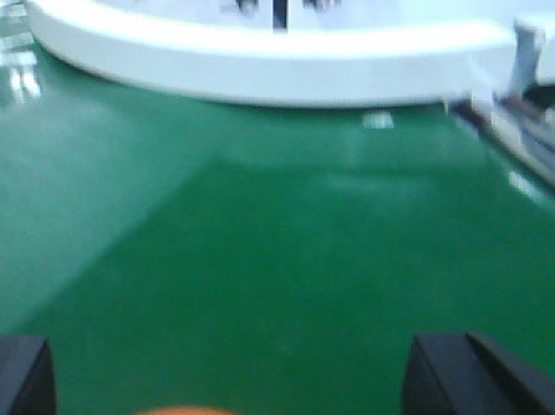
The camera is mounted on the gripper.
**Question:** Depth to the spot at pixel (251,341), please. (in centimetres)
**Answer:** 22.7 centimetres

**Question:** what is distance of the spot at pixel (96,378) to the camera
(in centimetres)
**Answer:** 20.9 centimetres

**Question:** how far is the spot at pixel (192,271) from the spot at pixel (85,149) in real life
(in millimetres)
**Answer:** 130 millimetres

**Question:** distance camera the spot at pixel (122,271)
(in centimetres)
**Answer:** 25.7 centimetres

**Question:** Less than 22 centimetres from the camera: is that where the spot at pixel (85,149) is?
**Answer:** no

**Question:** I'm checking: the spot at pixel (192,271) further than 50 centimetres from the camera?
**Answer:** no

